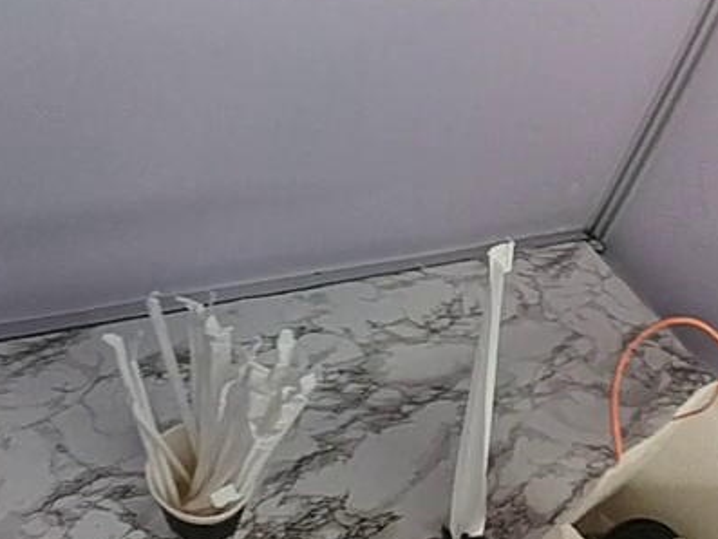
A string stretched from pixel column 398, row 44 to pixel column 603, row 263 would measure 56.0 centimetres.
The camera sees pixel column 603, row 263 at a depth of 97.7 centimetres.
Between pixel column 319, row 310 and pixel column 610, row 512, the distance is 42.1 centimetres.
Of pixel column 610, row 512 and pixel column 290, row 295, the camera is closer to pixel column 610, row 512.
